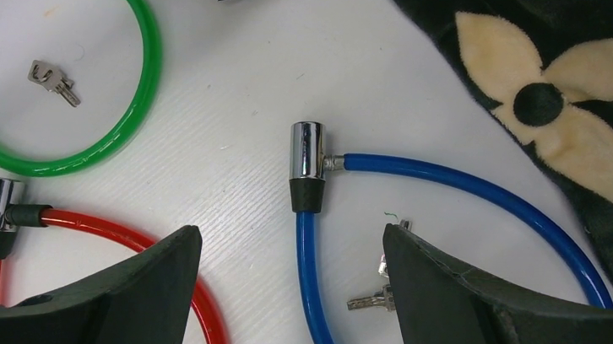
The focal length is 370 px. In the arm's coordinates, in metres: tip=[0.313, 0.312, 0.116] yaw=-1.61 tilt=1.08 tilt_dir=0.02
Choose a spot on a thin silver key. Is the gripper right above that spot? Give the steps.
Thin silver key: pixel (47, 75)
Going straight down, the gripper lands at: (307, 243)
Gap right in the image: about -0.213 m
Gap up in the image: about 0.137 m
Image right, in the arm's axes = (cos(yaw), sin(yaw)) = (cos(-1.61), sin(-1.61)) = (-0.039, -0.999)
Image up, in the arm's axes = (-sin(yaw), cos(yaw)) = (0.999, -0.039)
Move = gap right * image right + gap up * image up = -0.213 * (-0.039, -0.999) + 0.137 * (0.999, -0.039) = (0.145, 0.207) m
Goal = tip + move = (0.313, 0.312) + (0.145, 0.207) = (0.458, 0.519) m
Length of the move = sqrt(0.145^2 + 0.207^2) = 0.253 m
Lined up (within 0.02 m)? 0.253 >= 0.02, so no
